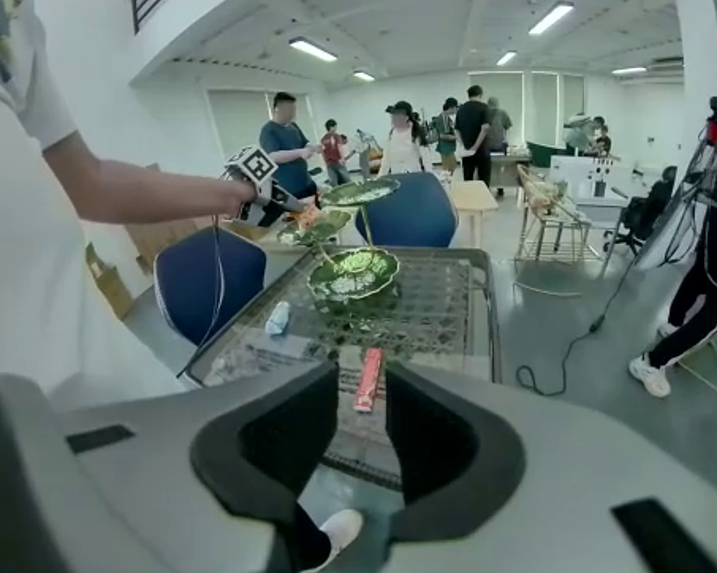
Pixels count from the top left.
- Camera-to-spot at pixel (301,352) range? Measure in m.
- It's 0.51 m away.
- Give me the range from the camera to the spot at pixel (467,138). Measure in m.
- I'd estimate 2.69 m.
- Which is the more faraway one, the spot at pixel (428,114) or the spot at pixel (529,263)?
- My answer is the spot at pixel (428,114).
